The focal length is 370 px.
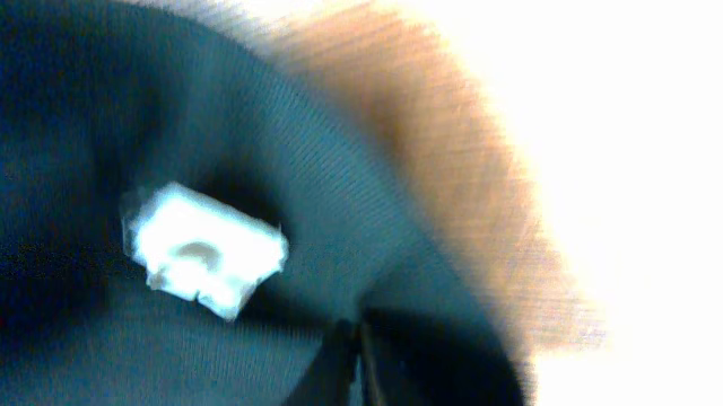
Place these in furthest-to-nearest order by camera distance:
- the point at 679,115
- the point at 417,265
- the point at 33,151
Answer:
the point at 33,151
the point at 417,265
the point at 679,115

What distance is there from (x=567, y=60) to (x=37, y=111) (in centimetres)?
15.5

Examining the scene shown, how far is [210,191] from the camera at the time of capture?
0.118 meters

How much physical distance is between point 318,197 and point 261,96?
0.114 ft

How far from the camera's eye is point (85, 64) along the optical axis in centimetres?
11.6

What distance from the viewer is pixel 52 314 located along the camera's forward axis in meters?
0.129

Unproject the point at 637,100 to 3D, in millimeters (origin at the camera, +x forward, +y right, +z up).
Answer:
(76, 59, 21)

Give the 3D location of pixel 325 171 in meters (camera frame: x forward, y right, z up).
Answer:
(0.105, -0.009, 0.009)

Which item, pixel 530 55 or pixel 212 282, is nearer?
pixel 530 55

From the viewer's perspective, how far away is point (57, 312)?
12.9 centimetres

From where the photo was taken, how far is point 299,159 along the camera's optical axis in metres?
0.107

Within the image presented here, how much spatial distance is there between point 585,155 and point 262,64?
89 mm

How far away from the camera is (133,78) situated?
0.117 metres

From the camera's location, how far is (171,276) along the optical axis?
0.404 feet

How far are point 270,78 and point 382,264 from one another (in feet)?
0.207

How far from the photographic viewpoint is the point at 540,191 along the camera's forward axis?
87 millimetres

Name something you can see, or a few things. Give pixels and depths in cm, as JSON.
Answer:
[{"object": "white tag", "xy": [202, 253], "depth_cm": 11.8}, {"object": "dark fabric", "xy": [282, 170], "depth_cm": 10.9}]
